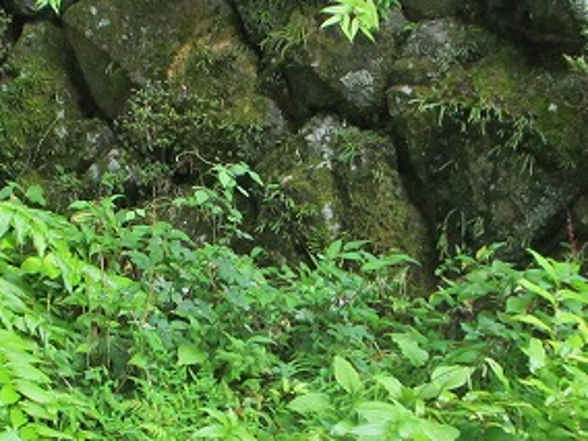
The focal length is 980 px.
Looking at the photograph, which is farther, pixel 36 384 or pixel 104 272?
pixel 104 272

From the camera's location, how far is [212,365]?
3272mm

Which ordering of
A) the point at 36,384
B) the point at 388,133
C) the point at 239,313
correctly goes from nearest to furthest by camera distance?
1. the point at 36,384
2. the point at 239,313
3. the point at 388,133

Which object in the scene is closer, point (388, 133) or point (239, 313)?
point (239, 313)

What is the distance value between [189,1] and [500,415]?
254 cm

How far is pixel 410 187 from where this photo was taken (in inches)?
162

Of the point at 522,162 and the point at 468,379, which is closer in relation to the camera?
the point at 468,379

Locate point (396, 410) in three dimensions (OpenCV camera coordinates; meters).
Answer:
(0.26, 0.48, 2.52)

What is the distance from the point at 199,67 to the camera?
4352 mm

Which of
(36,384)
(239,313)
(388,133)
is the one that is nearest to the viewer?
(36,384)

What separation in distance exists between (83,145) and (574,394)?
2641 millimetres

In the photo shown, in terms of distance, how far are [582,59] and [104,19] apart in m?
2.10

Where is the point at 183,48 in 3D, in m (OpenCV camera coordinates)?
(-0.50, -0.77, 4.41)

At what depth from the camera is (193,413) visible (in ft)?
10.1

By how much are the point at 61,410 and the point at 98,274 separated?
686 mm

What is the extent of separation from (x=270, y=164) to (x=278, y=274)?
574mm

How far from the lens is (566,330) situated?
307cm

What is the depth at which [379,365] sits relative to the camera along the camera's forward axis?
3225 mm

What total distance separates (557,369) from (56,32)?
2.96m

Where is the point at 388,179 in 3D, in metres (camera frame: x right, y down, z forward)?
(0.38, -0.17, 4.09)

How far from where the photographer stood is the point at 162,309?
3516 millimetres

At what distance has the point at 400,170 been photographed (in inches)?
162

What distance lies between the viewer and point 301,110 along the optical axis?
4.27 m
